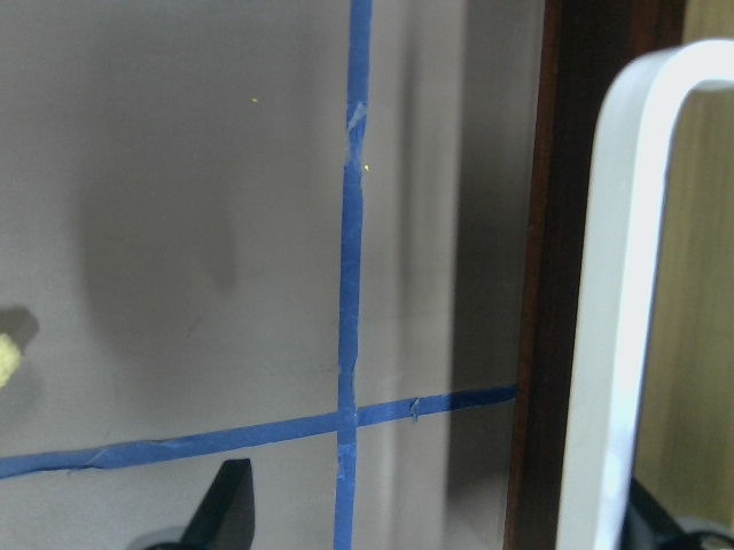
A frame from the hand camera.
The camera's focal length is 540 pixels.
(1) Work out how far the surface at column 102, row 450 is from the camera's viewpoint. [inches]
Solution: ~9 inches
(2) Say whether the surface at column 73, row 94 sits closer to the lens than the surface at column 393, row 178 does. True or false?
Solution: true
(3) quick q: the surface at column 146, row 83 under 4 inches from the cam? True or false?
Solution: false
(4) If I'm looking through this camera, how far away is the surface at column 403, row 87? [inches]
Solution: ~10 inches
